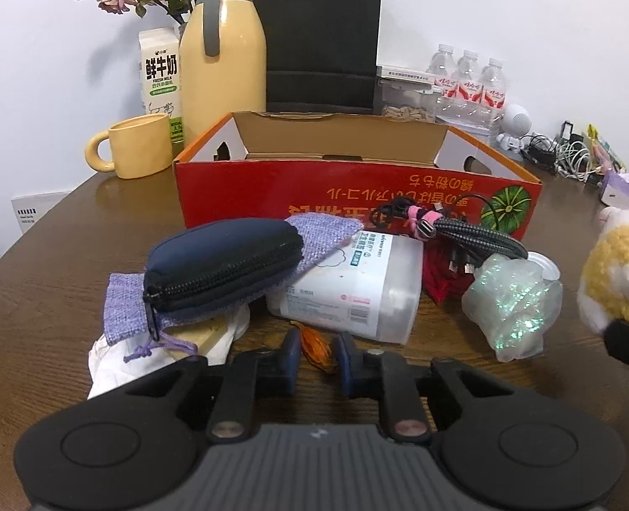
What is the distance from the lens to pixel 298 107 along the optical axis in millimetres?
536

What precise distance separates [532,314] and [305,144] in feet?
1.236

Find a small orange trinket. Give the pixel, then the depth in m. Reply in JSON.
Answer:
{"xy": [316, 346], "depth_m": 0.161}

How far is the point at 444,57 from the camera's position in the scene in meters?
0.533

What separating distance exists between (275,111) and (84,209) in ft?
1.242

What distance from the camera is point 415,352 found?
0.171 m

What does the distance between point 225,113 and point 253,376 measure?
0.421 metres

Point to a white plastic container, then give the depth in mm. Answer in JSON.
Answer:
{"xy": [347, 291], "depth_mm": 156}

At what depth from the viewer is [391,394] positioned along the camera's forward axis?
0.242 feet

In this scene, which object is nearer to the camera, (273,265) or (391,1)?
(273,265)

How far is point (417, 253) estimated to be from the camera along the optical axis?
17.7 centimetres

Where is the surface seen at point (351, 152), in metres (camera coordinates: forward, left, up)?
(0.445, -0.054, 0.153)

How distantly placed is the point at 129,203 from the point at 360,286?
301 mm

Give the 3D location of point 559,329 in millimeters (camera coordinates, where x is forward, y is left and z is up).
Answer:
(183, -190, -57)

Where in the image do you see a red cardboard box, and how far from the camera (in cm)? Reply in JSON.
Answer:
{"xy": [356, 199], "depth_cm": 24.2}

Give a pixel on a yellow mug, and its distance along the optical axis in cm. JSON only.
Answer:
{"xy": [134, 147], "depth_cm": 35.7}

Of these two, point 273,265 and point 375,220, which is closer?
point 273,265

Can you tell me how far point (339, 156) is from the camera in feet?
1.462

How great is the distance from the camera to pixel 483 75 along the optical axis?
1.801 feet

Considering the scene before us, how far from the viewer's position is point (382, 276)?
15.9 centimetres

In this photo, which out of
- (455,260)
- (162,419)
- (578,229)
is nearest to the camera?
(162,419)
